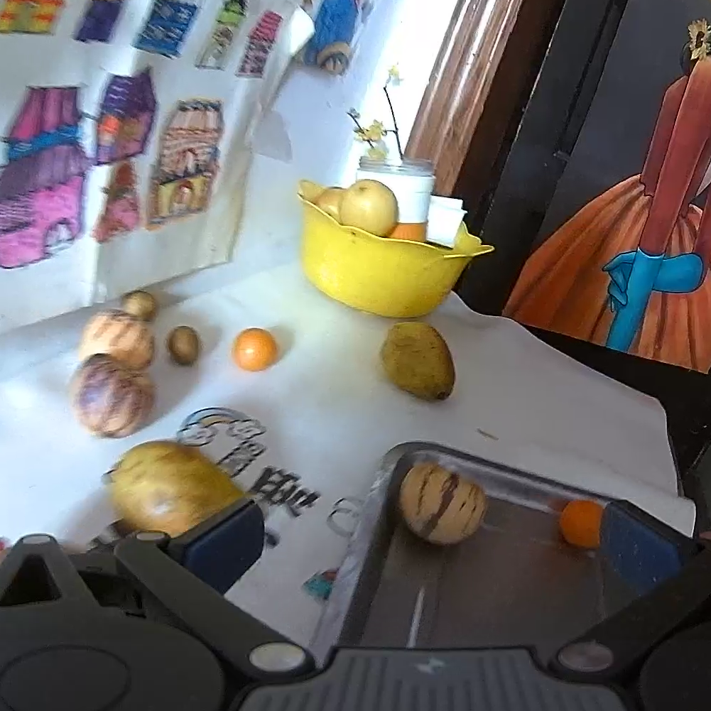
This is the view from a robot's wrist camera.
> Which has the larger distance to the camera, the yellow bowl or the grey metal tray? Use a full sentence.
Comparing how far the yellow bowl and the grey metal tray are from the camera, the farther is the yellow bowl.
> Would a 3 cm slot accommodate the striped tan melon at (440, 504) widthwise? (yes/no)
no
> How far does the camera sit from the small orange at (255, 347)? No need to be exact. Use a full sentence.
The depth of the small orange at (255, 347) is 37 cm.
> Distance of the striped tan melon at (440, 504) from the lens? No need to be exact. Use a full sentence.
Measured from the camera, the striped tan melon at (440, 504) is 27 cm away.
